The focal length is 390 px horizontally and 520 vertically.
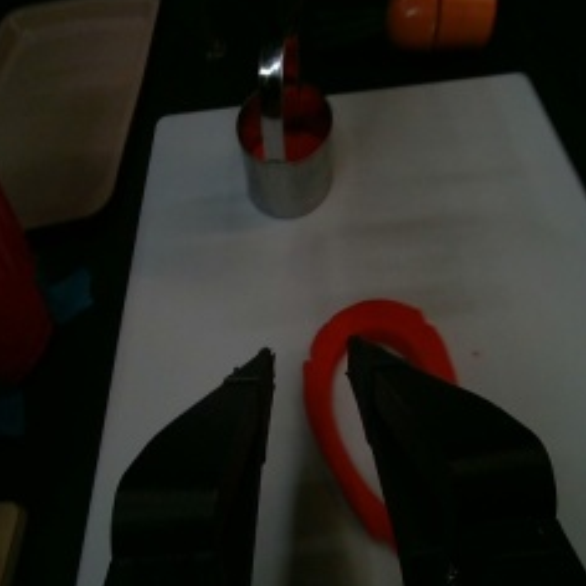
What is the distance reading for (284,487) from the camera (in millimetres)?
170

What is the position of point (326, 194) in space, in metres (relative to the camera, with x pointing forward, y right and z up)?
(0.238, 0.021, 0.045)

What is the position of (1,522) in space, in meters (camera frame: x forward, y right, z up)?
(0.173, -0.129, -0.076)

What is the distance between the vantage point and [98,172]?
271 mm

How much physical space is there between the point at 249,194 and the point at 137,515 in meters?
0.188

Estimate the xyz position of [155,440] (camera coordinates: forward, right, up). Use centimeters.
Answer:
(8.5, -3.0, -2.4)

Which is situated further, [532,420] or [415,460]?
[532,420]

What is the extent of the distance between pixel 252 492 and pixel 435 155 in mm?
198

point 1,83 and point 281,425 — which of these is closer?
point 281,425

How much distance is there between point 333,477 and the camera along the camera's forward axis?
0.168 m

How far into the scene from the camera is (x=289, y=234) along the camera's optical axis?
0.753ft

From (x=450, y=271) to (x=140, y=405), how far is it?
169mm

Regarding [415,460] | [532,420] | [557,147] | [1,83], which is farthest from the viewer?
[1,83]

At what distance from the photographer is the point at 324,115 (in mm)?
230

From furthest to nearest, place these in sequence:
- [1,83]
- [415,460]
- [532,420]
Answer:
1. [1,83]
2. [532,420]
3. [415,460]

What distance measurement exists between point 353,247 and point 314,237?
24 mm

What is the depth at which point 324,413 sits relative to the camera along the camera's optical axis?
17.4cm

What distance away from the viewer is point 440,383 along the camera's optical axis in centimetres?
10.0

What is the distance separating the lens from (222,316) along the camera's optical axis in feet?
0.694

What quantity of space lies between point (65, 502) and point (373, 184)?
20.6 cm

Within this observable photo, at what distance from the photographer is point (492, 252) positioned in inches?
8.18

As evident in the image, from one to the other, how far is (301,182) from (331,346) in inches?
3.03

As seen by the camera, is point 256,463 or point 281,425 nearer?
point 256,463
